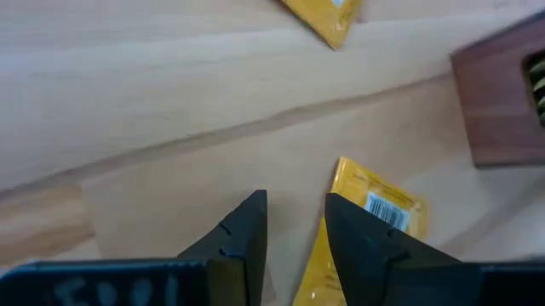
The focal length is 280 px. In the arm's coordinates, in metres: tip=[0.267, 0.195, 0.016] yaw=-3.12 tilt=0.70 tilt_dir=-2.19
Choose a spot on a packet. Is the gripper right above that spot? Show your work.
Packet: at (400, 208)
Where the gripper would land: (287, 204)
Error right in the picture ~ 0.064 m
Error up in the picture ~ -0.001 m
Picture right, in the arm's axes = (cos(yaw), sin(yaw)) = (cos(-3.12), sin(-3.12)) = (-1.000, -0.022)
Picture up, in the arm's axes = (-sin(yaw), cos(yaw)) = (0.022, -1.000)
Move = error right * picture right + error up * picture up = 0.064 * (-1.000, -0.022) + (-0.001) * (0.022, -1.000) = (-0.064, 0.000) m
Goal = tip + move = (0.267, 0.195) + (-0.064, 0.000) = (0.203, 0.195) m
Length of the move = sqrt((-0.064)**2 + 0.000**2) = 0.064 m
Lined up (within 0.02 m)? 0.064 >= 0.02, so no
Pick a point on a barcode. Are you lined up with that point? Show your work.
Barcode: at (381, 207)
Where the gripper would land: (287, 204)
Error right in the picture ~ 0.050 m
Error up in the picture ~ -0.001 m
Picture right, in the arm's axes = (cos(yaw), sin(yaw)) = (cos(-3.12), sin(-3.12)) = (-1.000, -0.022)
Picture up, in the arm's axes = (-sin(yaw), cos(yaw)) = (0.022, -1.000)
Move = error right * picture right + error up * picture up = 0.050 * (-1.000, -0.022) + (-0.001) * (0.022, -1.000) = (-0.050, 0.000) m
Goal = tip + move = (0.267, 0.195) + (-0.050, 0.000) = (0.217, 0.195) m
Length of the move = sqrt((-0.050)**2 + 0.000**2) = 0.050 m
Lined up (within 0.02 m)? 0.050 >= 0.02, so no
